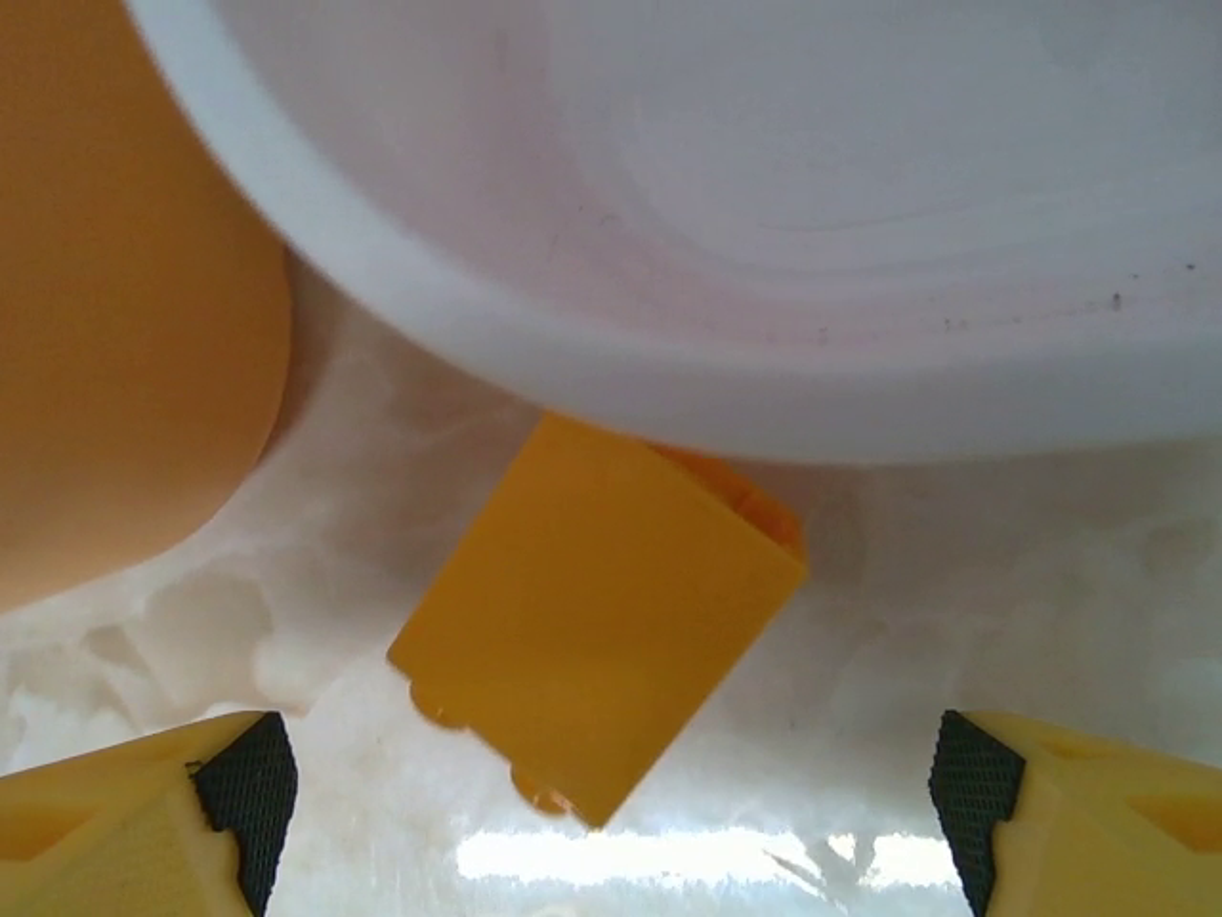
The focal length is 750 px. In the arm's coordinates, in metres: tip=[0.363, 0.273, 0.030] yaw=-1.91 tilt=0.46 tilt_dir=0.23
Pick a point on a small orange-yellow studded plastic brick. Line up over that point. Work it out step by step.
Small orange-yellow studded plastic brick: pixel (621, 568)
Going straight down, the gripper lands at: (616, 750)
Gap right in the image ≈ 0.004 m
Gap up in the image ≈ 0.026 m
Image right, in the arm's axes = (cos(yaw), sin(yaw)) = (cos(-1.91), sin(-1.91)) = (-0.333, -0.943)
Image up, in the arm's axes = (-sin(yaw), cos(yaw)) = (0.943, -0.333)
Move = gap right × image right + gap up × image up = 0.004 × (-0.333, -0.943) + 0.026 × (0.943, -0.333) = (0.023, -0.012) m
New position = tip + move = (0.363, 0.273) + (0.023, -0.012) = (0.386, 0.261) m
Distance to move = √(0.023² + (-0.012)²) = 0.026 m
Already lined up (within 0.02 m)? 0.026 ≥ 0.02, so no
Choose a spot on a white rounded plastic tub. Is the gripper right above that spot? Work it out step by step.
White rounded plastic tub: pixel (816, 230)
Going straight down, the gripper lands at: (616, 750)
Gap right in the image ≈ 0.024 m
Gap up in the image ≈ 0.066 m
Image right, in the arm's axes = (cos(yaw), sin(yaw)) = (cos(-1.91), sin(-1.91)) = (-0.333, -0.943)
Image up, in the arm's axes = (-sin(yaw), cos(yaw)) = (0.943, -0.333)
Move = gap right × image right + gap up × image up = 0.024 × (-0.333, -0.943) + 0.066 × (0.943, -0.333) = (0.054, -0.045) m
New position = tip + move = (0.363, 0.273) + (0.054, -0.045) = (0.417, 0.228) m
Distance to move = √(0.054² + (-0.045)²) = 0.070 m
Lined up (within 0.02 m)? 0.070 ≥ 0.02, so no
